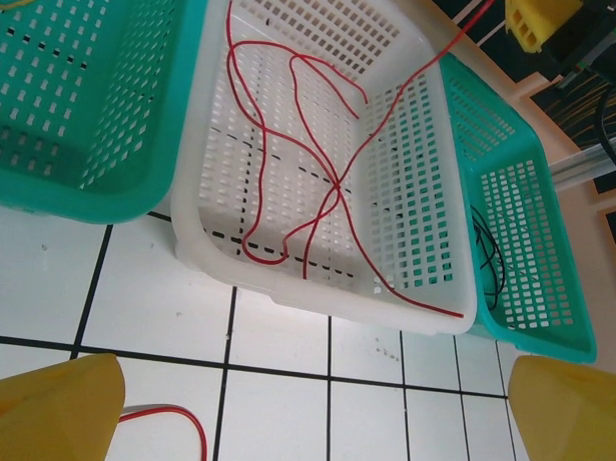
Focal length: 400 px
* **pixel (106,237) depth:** 26.7 cm.
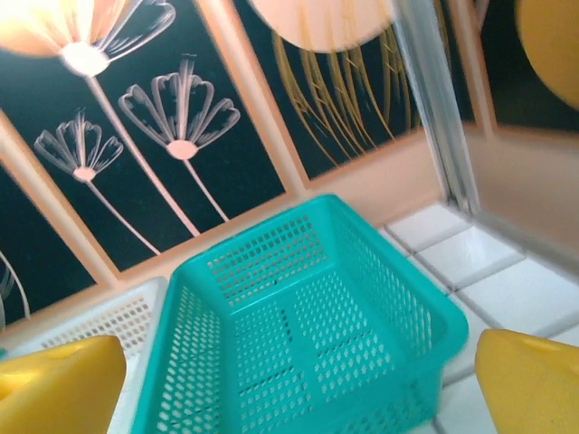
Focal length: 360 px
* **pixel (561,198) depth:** 41.3 cm.
